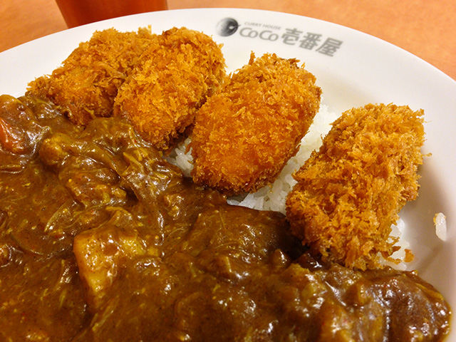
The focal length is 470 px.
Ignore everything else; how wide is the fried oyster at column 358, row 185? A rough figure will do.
0.04 m
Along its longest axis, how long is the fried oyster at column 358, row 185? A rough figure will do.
0.06 m
